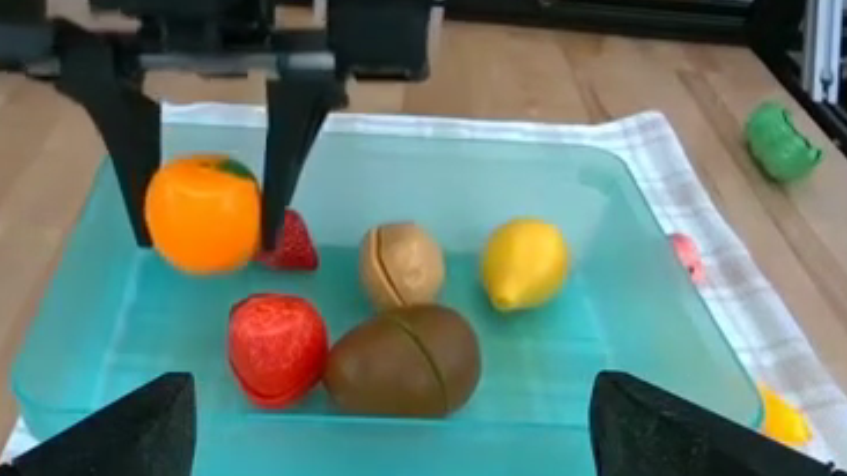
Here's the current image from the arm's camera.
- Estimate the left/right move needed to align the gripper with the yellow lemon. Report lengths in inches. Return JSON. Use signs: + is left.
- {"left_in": -3.3}
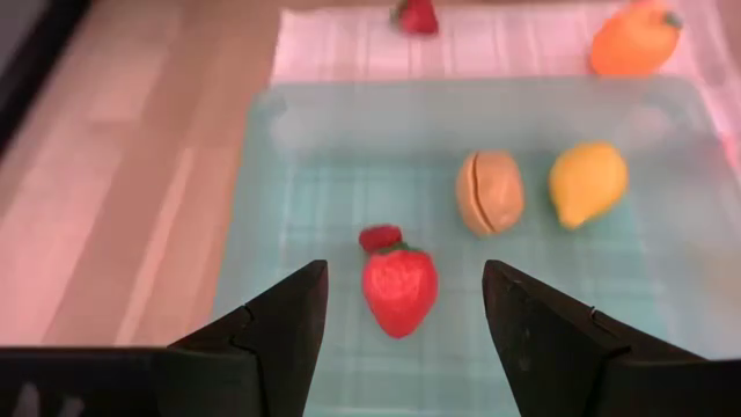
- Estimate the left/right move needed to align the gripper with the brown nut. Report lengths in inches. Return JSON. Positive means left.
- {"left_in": -2.3}
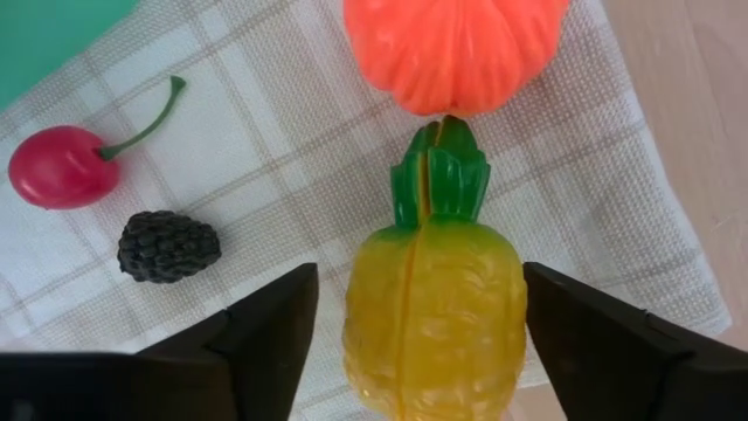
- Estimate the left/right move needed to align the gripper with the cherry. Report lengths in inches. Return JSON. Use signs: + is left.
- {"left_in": 3.9}
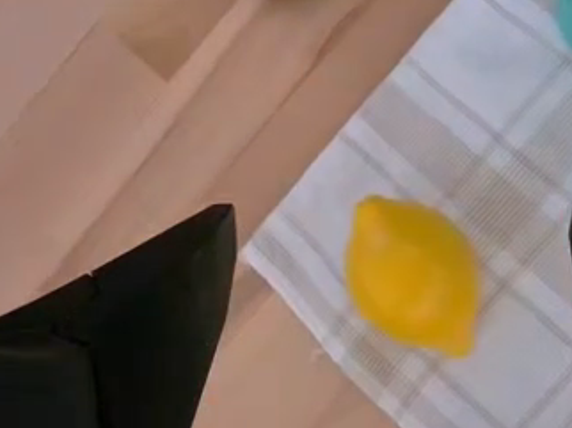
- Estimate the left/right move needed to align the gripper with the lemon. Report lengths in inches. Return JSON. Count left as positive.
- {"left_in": -0.5}
